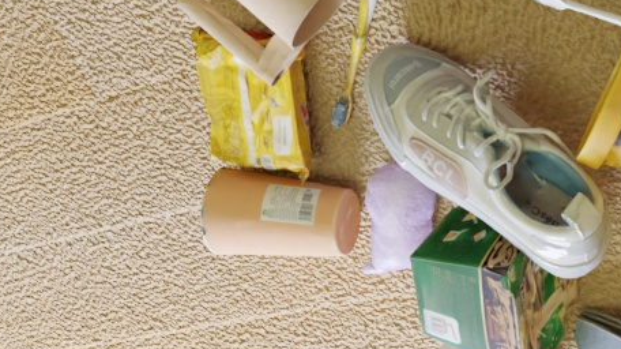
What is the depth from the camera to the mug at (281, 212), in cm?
108.8
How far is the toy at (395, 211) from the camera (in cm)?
106.0
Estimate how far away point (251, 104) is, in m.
1.037
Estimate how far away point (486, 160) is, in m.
0.879
